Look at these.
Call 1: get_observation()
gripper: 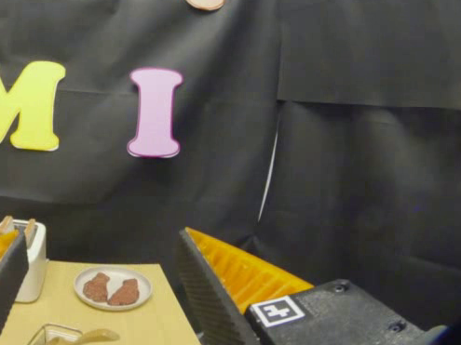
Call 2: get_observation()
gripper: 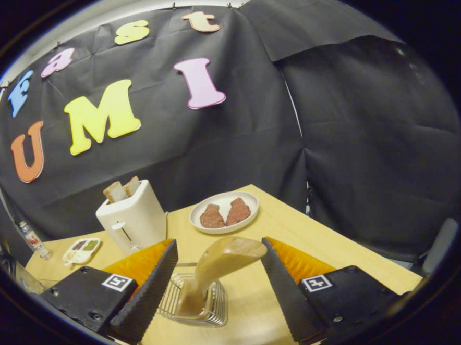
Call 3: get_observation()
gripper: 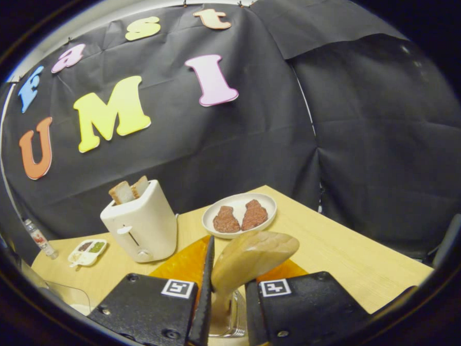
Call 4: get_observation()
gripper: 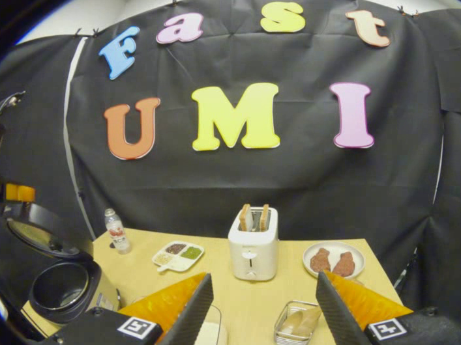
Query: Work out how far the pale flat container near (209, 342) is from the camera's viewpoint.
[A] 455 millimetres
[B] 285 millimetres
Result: [B] 285 millimetres
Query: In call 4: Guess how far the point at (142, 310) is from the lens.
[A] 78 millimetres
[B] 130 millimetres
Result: [A] 78 millimetres
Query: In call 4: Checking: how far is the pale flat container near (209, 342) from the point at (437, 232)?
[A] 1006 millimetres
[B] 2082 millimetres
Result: [A] 1006 millimetres
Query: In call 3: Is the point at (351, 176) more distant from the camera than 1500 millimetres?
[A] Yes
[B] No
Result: [B] No
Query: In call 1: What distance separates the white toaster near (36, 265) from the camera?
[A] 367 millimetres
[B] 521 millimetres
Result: [B] 521 millimetres
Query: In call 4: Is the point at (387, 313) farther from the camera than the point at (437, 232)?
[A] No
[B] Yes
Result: [A] No
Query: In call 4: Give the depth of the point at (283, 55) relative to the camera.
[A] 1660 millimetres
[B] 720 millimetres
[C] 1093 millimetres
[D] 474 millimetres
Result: [B] 720 millimetres
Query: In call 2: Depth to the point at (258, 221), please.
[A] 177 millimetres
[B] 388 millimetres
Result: [B] 388 millimetres
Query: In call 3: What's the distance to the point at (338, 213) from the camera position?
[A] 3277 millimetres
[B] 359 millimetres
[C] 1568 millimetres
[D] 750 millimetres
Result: [D] 750 millimetres
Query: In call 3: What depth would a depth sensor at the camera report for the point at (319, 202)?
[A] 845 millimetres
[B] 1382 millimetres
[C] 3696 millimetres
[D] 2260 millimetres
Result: [A] 845 millimetres
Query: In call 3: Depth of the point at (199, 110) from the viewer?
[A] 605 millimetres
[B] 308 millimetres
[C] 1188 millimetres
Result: [A] 605 millimetres
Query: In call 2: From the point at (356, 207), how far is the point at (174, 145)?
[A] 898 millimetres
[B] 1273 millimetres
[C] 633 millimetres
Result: [A] 898 millimetres
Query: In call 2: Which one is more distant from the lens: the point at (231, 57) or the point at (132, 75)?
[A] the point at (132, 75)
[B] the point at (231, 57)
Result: [B] the point at (231, 57)
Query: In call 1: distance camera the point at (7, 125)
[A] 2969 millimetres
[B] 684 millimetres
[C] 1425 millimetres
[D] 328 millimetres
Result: [B] 684 millimetres
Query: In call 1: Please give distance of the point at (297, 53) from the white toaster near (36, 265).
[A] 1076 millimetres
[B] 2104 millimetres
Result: [A] 1076 millimetres
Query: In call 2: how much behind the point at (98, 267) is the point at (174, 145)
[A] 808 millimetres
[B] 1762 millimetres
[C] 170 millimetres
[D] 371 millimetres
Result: [D] 371 millimetres
